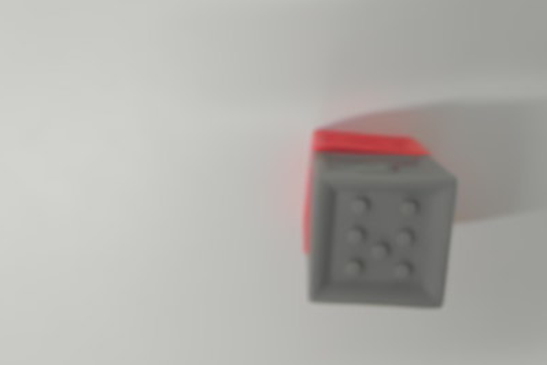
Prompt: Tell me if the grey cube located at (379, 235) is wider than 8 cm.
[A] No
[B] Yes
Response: A

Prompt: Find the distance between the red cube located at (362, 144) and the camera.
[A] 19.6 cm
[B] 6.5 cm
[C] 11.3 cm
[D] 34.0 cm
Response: D

